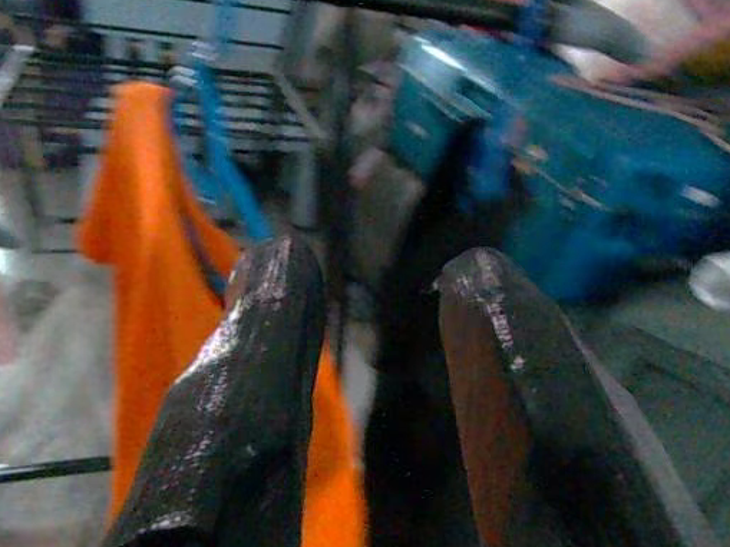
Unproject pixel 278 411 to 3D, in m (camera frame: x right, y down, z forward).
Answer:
(-0.009, 0.015, 0.064)

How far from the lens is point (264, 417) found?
6.2cm

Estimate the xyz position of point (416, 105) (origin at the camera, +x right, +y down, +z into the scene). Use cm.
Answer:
(9.5, -31.6, 108.7)

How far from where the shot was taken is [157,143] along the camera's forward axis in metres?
0.34

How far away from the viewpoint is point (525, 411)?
66 millimetres

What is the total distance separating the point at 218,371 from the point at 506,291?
0.137ft

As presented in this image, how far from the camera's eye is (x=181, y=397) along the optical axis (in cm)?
6.4

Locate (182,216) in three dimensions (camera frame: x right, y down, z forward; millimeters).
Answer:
(-102, -32, 320)

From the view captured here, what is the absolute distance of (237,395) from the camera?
0.208 ft

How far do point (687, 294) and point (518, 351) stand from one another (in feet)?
2.57

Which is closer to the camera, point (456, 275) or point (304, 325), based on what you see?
point (304, 325)

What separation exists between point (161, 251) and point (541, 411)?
28.0 cm

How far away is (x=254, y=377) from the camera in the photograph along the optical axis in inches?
2.57

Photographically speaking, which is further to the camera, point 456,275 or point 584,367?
point 456,275

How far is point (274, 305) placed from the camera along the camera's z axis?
0.252ft

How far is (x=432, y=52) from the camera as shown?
99.7 centimetres

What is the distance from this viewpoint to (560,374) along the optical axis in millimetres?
69

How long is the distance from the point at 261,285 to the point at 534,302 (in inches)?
1.48
